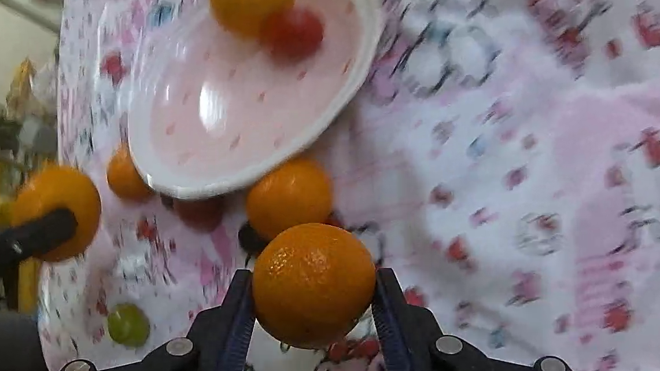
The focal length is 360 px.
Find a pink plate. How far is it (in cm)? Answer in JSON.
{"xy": [217, 113], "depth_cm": 24.5}
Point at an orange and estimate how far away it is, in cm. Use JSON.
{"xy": [314, 275], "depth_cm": 10.1}
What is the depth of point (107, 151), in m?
0.279
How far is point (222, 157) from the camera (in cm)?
22.2
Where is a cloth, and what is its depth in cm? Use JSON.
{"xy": [552, 150], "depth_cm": 13.4}
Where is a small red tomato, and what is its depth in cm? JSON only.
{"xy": [291, 32], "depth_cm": 20.9}
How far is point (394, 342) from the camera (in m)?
0.084
